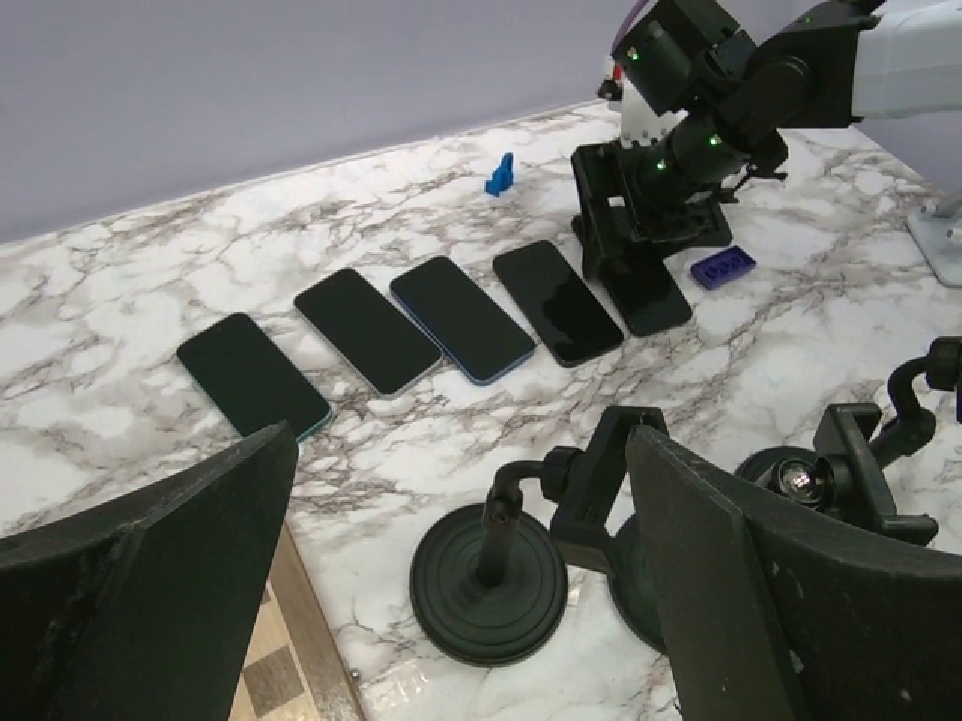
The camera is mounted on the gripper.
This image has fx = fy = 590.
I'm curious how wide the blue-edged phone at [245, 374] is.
7.0 cm, roughly.
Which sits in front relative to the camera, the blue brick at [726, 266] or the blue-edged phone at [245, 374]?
Going with the blue-edged phone.
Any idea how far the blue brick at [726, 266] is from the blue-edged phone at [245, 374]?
Around 48.2 cm.
